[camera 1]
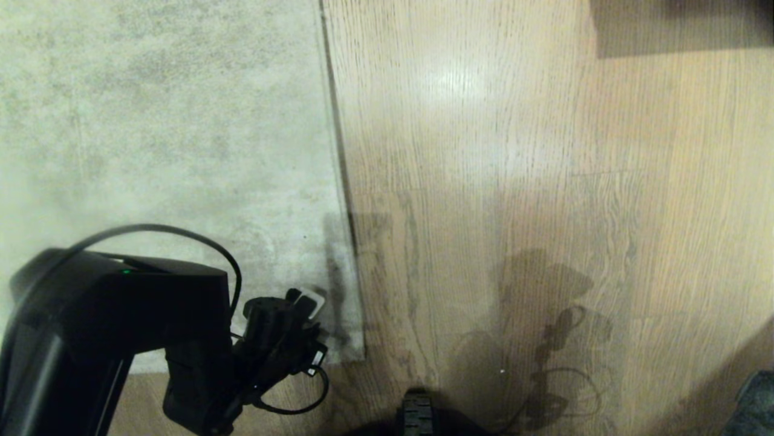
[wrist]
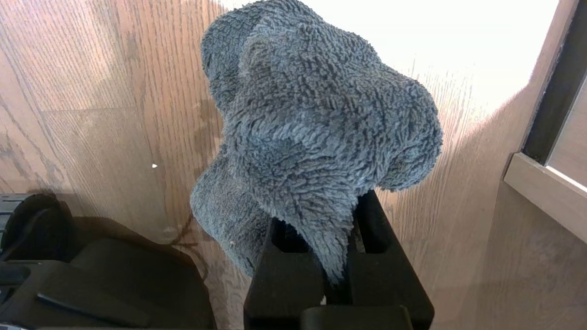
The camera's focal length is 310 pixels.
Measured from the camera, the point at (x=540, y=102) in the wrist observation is forty-nine centimetres away.
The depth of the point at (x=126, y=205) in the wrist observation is fifty centimetres.
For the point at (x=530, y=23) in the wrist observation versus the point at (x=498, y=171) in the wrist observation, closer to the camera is the point at (x=530, y=23) in the wrist observation.
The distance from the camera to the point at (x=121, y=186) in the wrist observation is forty-eight centimetres.
